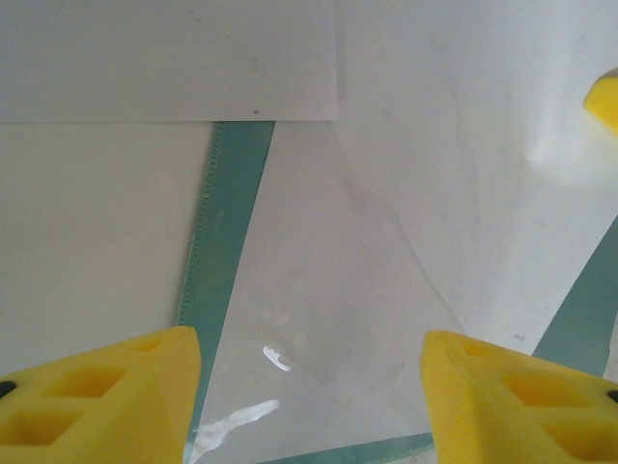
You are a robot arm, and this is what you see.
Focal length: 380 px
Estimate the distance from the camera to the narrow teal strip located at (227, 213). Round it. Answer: Looks like 14 centimetres.
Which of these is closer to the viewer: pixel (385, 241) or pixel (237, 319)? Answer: Pixel (237, 319) is the nearer one.
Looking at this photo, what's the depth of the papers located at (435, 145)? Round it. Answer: Its depth is about 20 centimetres.
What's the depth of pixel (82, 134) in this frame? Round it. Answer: Estimated at 11 centimetres.
